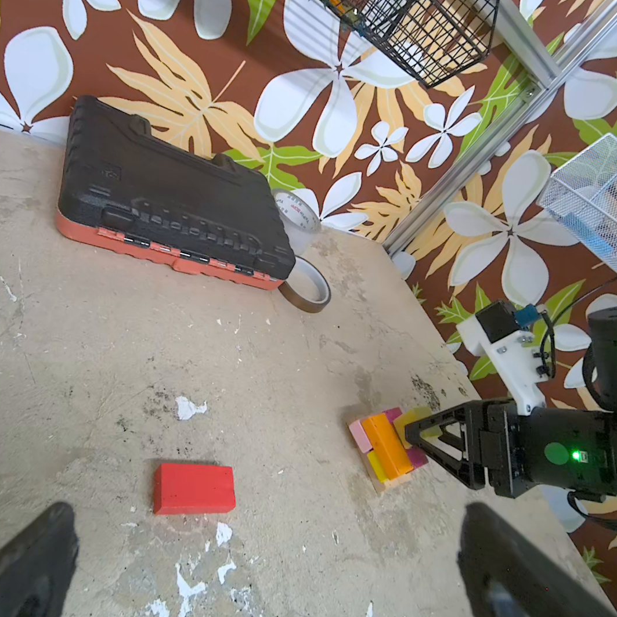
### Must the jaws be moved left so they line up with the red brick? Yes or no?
yes

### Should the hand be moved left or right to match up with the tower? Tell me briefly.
That's right.

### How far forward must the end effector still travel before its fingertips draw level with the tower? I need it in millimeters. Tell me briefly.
Approx. 228 millimetres.

